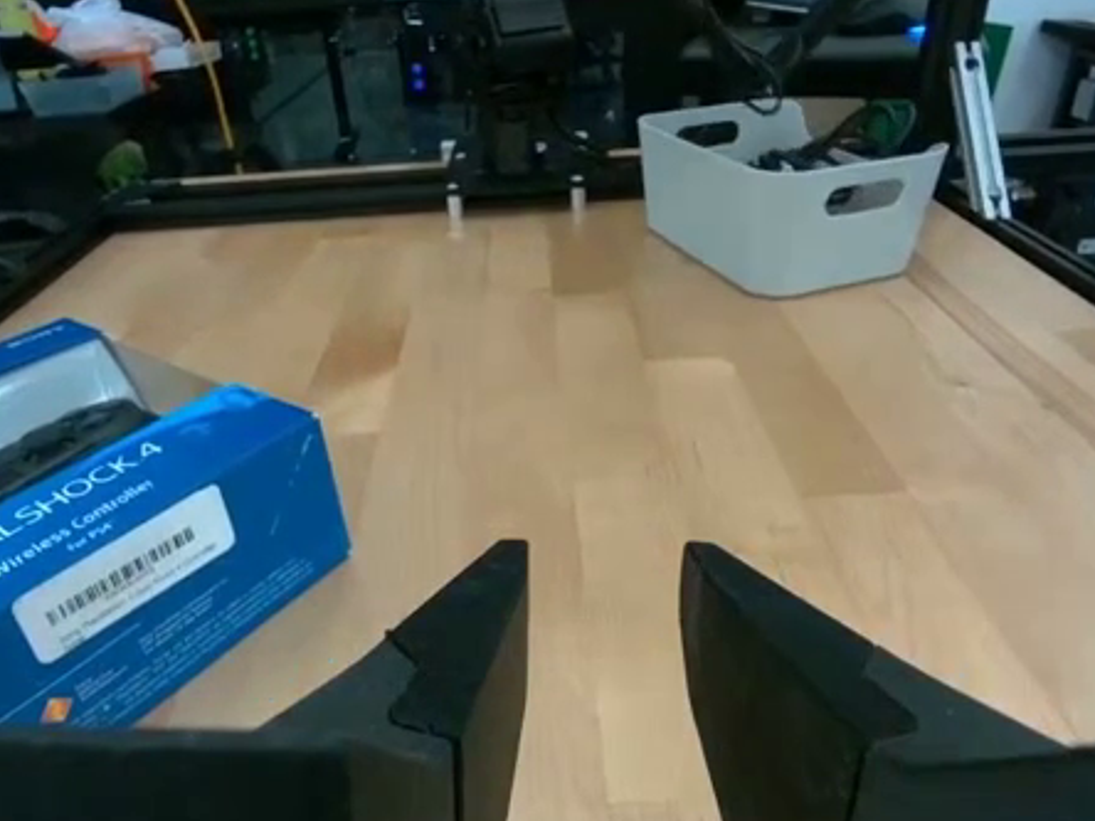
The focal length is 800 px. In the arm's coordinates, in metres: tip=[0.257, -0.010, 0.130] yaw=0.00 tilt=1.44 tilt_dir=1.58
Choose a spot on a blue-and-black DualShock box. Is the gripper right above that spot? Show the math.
Blue-and-black DualShock box: at (8, 568)
Going straight down, the gripper lands: below the image
Offset right in the image ≈ -0.163 m
Offset up in the image ≈ 0.093 m
Image right, in the arm's axes = (cos(yaw), sin(yaw)) = (cos(0.00), sin(0.00)) = (1.000, 0.000)
Image up, in the arm's axes = (-sin(yaw), cos(yaw)) = (0.000, 1.000)
Move = offset right × image right + offset up × image up = -0.163 × (1.000, 0.000) + 0.093 × (0.000, 1.000) = (-0.163, 0.093) m
Goal = tip + move = (0.257, -0.010) + (-0.163, 0.093) = (0.094, 0.083) m
Length of the move = √((-0.163)² + 0.093²) = 0.188 m
Lined up (within 0.02 m)? 0.188 ≥ 0.02, so no
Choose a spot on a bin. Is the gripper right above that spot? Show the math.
Bin: at (797, 210)
Going straight down, the gripper lands: below the image
Offset right in the image ≈ 0.142 m
Offset up in the image ≈ 0.391 m
Image right, in the arm's axes = (cos(yaw), sin(yaw)) = (cos(0.00), sin(0.00)) = (1.000, 0.000)
Image up, in the arm's axes = (-sin(yaw), cos(yaw)) = (0.000, 1.000)
Move = offset right × image right + offset up × image up = 0.142 × (1.000, 0.000) + 0.391 × (0.000, 1.000) = (0.142, 0.391) m
Goal = tip + move = (0.257, -0.010) + (0.142, 0.391) = (0.399, 0.381) m
Length of the move = √(0.142² + 0.391²) = 0.416 m
Lined up (within 0.02 m)? 0.416 ≥ 0.02, so no
